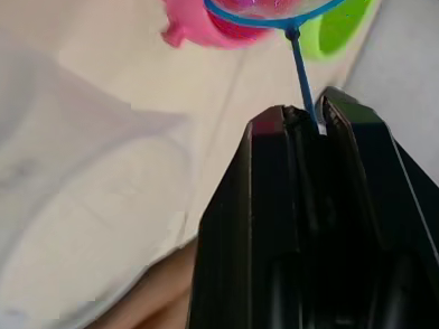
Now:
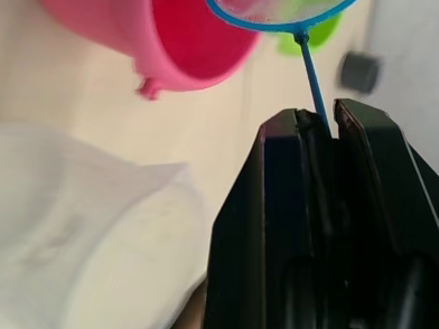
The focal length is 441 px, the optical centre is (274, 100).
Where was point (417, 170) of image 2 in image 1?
on the gripper
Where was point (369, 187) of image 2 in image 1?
on the gripper
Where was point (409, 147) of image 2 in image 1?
on the gripper
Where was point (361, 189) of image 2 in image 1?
on the gripper
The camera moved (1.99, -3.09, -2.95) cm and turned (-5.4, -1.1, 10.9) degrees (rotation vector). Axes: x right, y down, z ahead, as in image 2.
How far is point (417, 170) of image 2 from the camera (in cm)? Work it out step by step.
Match in image 1: it moves with the camera, so can't triangulate
Depth by eye ~ 6.6 cm
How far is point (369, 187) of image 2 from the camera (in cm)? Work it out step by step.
Match in image 1: it moves with the camera, so can't triangulate
Depth by eye ~ 6.2 cm
